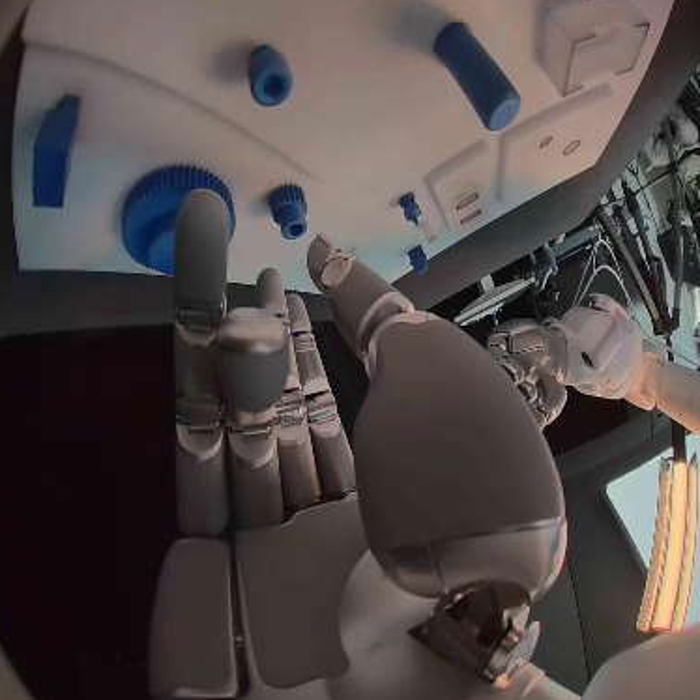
> So how far away from us is the spot at pixel 453,130 in this picture?
131 mm
> Give me the direct distance from the spot at pixel 453,130 to the spot at pixel 495,296.
1541 mm
> Which is at less depth: the spot at pixel 199,120 or the spot at pixel 474,156?
The spot at pixel 199,120
> Check: the spot at pixel 453,120 nearer than 80 mm to camera?
No
> I'm trying to tell which is farther from the camera, the spot at pixel 577,195 or the spot at pixel 495,296.
The spot at pixel 495,296
> How far from the camera would you say the spot at pixel 440,257 is?
364 mm
